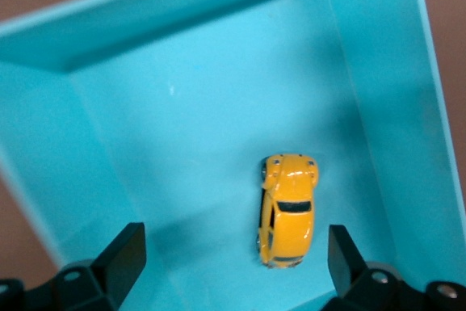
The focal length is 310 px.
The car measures 4 cm across.
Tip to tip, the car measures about 10 cm.
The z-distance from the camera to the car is 24 cm.
